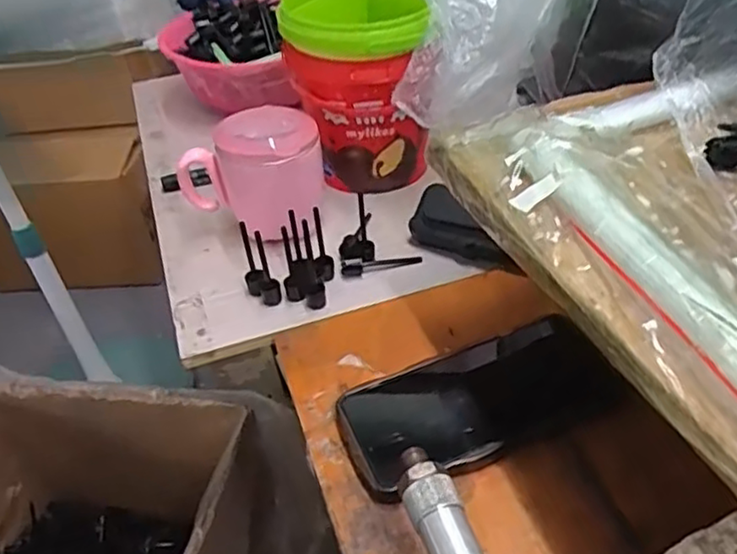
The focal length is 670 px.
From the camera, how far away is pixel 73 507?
105.4cm

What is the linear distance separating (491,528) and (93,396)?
59.9cm

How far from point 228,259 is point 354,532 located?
25.3cm

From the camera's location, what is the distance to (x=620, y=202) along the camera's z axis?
1.007 ft

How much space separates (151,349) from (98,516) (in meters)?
0.450

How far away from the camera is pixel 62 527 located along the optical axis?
1041mm

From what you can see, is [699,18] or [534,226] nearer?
[534,226]

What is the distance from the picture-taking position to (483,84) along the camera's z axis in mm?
544

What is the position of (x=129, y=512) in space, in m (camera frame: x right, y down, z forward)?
(-0.364, 0.359, 1.042)

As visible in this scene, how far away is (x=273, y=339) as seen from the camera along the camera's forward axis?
0.479 m

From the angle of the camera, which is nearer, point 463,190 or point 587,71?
point 463,190

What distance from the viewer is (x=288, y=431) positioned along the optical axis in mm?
779

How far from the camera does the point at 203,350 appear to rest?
1.568 feet

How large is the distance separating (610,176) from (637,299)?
8.5 cm

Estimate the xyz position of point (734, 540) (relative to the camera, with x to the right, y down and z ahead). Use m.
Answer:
(0.157, 0.113, 0.278)

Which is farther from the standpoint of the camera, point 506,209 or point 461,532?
point 506,209

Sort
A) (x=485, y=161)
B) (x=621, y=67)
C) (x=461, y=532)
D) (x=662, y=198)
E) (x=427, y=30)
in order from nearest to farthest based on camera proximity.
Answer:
1. (x=461, y=532)
2. (x=662, y=198)
3. (x=485, y=161)
4. (x=621, y=67)
5. (x=427, y=30)

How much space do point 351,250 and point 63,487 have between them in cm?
76.0

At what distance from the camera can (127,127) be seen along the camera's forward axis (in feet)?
5.186

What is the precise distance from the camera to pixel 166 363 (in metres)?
1.456

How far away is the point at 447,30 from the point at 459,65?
2.6 cm

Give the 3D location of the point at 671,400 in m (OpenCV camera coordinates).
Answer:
(0.109, 0.045, 0.237)

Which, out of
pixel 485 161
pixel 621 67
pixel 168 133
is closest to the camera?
pixel 485 161
